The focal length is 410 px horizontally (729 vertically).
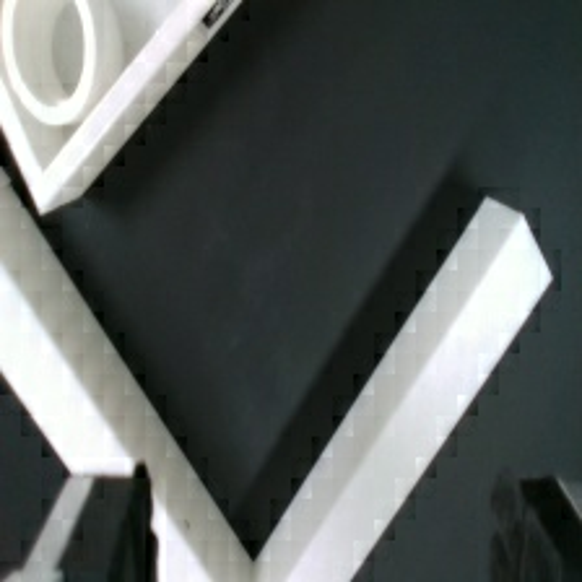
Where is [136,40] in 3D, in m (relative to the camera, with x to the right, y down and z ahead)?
(-0.066, -0.058, 0.172)

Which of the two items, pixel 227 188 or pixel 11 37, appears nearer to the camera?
pixel 11 37

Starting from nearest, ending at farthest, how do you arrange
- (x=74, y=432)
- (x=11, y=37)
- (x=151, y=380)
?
(x=11, y=37) → (x=74, y=432) → (x=151, y=380)

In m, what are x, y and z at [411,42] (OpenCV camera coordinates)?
(0.050, -0.059, 0.178)

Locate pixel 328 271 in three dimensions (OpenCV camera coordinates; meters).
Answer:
(0.016, -0.004, 0.190)

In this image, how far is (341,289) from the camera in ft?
0.629

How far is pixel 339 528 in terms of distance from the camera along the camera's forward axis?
175mm

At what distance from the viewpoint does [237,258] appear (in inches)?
7.41

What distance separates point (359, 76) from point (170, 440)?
0.128m

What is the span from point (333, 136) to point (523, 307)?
86 millimetres

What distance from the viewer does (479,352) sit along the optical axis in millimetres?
163

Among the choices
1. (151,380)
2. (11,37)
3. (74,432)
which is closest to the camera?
(11,37)

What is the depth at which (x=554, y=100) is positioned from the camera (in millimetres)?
184

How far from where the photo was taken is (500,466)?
0.208m

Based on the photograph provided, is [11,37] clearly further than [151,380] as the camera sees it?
No

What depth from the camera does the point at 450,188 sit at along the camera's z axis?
18.7 centimetres

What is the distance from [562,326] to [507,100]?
0.226 ft

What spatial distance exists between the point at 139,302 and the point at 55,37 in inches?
2.74

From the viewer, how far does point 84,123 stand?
0.491 feet

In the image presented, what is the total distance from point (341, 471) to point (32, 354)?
0.421 ft

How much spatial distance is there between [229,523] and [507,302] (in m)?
0.139

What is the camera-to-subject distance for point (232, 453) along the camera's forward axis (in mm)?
200

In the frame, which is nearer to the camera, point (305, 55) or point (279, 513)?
point (305, 55)
